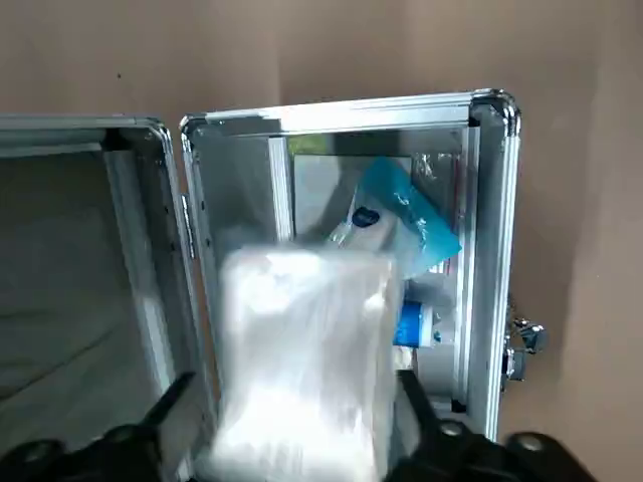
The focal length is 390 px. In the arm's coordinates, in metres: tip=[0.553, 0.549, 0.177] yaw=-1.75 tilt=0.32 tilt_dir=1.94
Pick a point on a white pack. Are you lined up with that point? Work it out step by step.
White pack: at (306, 351)
Where the gripper would land: (312, 359)
Offset right in the picture ≈ -0.003 m
Offset up in the picture ≈ 0.004 m
Picture right, in the arm's axes = (cos(yaw), sin(yaw)) = (cos(-1.75), sin(-1.75)) = (-0.178, -0.984)
Picture up, in the arm's axes = (-sin(yaw), cos(yaw)) = (0.984, -0.178)
Move = offset right × picture right + offset up × picture up = -0.003 × (-0.178, -0.984) + 0.004 × (0.984, -0.178) = (0.004, 0.002) m
New position = tip + move = (0.553, 0.549) + (0.004, 0.002) = (0.557, 0.551) m
Distance to move = √(0.004² + 0.002²) = 0.004 m
Lined up (within 0.02 m)? 0.004 < 0.02, so yes
